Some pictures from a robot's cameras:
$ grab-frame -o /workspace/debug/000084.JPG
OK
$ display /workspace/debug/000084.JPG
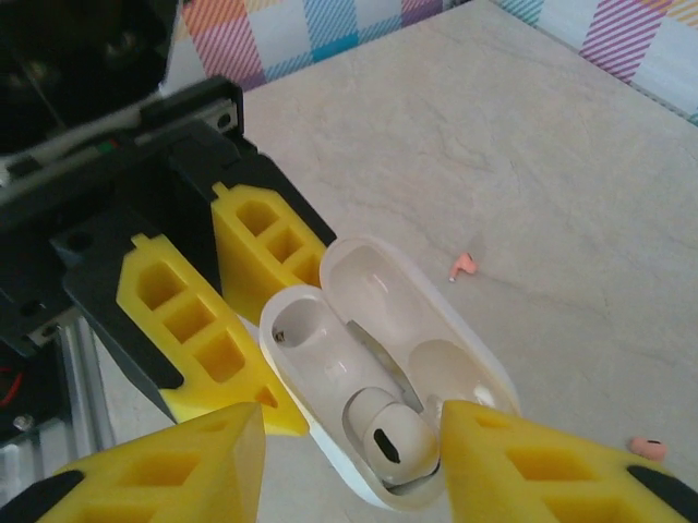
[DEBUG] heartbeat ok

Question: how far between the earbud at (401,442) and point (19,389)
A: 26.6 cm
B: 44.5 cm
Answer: B

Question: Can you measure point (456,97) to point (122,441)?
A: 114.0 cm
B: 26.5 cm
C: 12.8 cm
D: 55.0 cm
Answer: D

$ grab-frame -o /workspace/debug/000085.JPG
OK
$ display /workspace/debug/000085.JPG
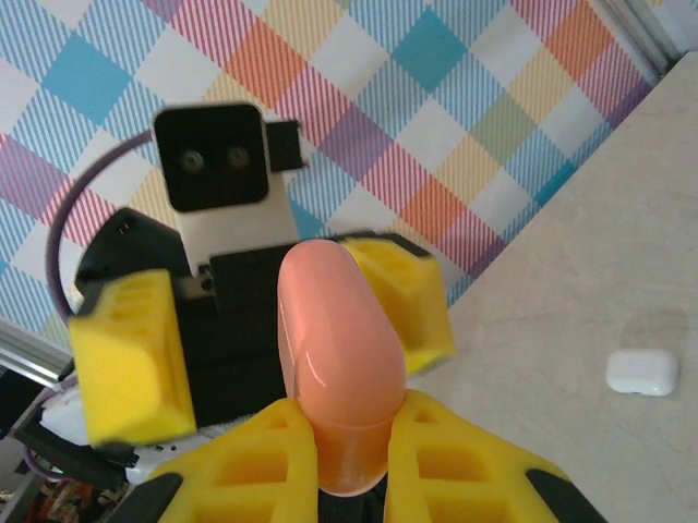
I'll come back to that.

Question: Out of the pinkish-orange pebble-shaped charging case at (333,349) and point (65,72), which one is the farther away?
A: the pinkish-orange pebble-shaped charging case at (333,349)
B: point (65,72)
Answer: B

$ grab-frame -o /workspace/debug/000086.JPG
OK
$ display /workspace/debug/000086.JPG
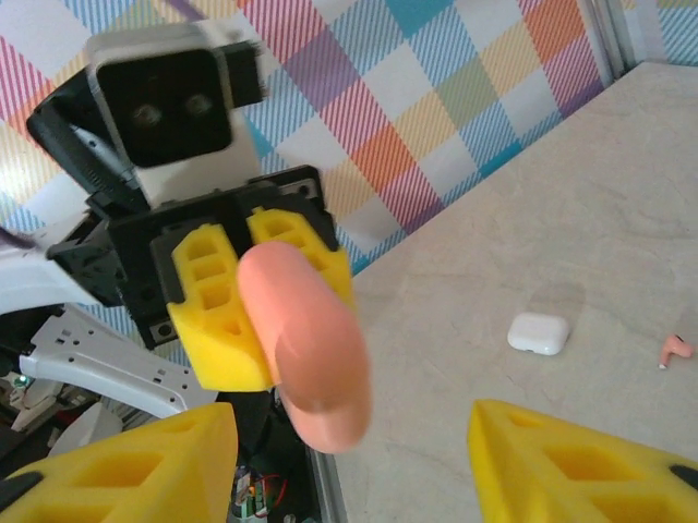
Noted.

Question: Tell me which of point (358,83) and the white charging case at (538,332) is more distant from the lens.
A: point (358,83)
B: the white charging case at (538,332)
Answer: A

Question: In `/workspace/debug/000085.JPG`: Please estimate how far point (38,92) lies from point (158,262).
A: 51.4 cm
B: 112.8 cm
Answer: A

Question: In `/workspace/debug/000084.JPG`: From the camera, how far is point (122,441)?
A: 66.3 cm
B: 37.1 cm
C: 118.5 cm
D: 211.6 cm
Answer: B

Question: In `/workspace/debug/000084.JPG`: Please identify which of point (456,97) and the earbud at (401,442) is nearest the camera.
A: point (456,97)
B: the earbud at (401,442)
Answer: B

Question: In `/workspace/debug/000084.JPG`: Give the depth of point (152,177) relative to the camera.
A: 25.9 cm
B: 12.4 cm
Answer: B

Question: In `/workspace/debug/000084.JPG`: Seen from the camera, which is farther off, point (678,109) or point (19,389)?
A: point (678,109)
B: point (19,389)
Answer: A

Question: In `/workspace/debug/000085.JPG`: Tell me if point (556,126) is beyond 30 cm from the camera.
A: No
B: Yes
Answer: B

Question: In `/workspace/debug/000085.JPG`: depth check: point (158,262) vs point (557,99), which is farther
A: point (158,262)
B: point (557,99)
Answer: B

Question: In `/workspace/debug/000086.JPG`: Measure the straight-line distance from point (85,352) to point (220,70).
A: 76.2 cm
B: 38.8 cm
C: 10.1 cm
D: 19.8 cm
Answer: B

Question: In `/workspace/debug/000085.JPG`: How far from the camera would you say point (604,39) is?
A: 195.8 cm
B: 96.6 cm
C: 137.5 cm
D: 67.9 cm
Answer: D

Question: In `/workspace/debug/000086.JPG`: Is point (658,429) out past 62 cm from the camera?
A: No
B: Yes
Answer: A

